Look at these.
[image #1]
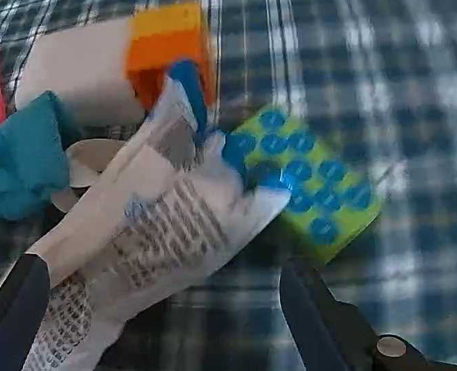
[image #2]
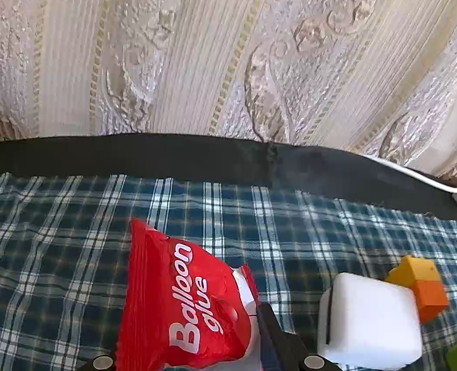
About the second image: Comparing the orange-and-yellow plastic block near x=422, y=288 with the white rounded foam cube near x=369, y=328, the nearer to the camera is the white rounded foam cube.
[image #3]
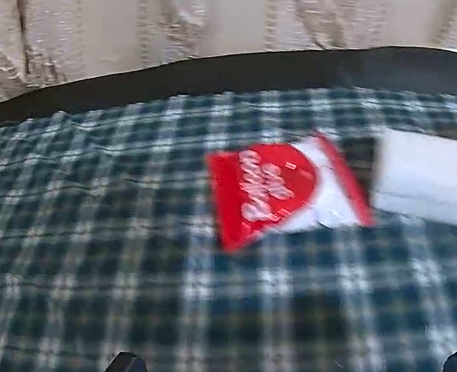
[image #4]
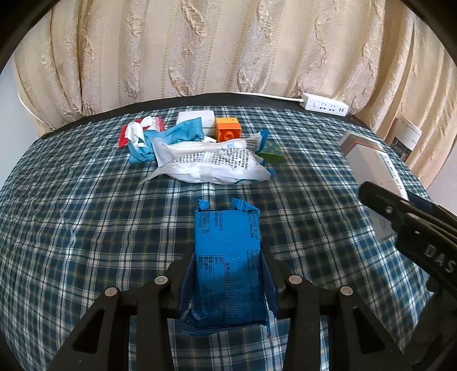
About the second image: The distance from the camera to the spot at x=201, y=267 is 103 millimeters.
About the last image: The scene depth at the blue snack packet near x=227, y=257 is 102 millimeters.
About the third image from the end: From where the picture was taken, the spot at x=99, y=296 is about 126 millimeters away.
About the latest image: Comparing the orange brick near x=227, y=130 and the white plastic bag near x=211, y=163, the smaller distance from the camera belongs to the white plastic bag.
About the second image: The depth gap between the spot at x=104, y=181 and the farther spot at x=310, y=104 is 53 millimeters.
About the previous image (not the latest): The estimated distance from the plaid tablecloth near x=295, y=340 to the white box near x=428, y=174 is 109 millimeters.
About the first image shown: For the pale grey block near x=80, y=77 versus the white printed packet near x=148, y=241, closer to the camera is the white printed packet.
